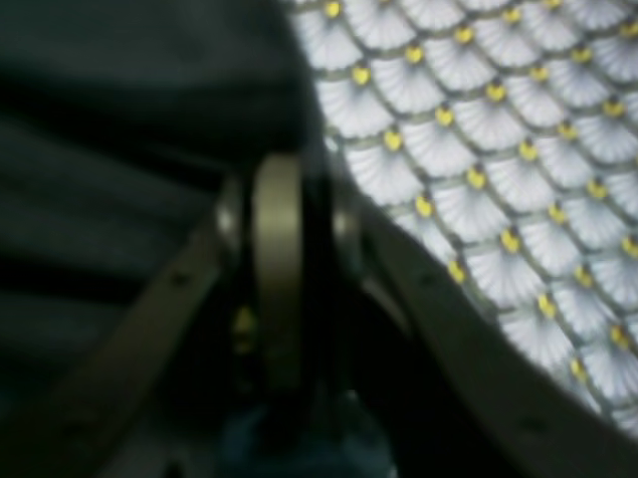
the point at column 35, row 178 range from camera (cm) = 14.7
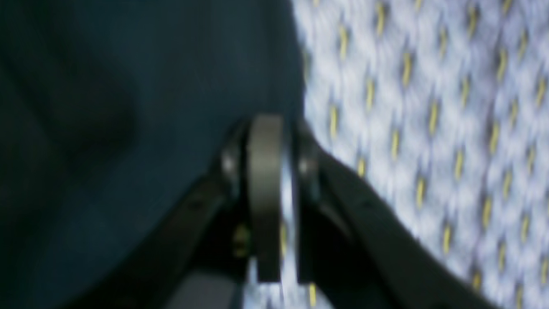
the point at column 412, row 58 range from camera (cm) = 21.1
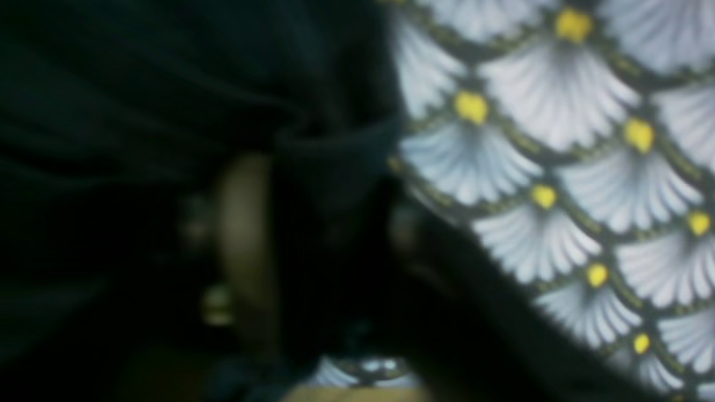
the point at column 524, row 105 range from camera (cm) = 10.9
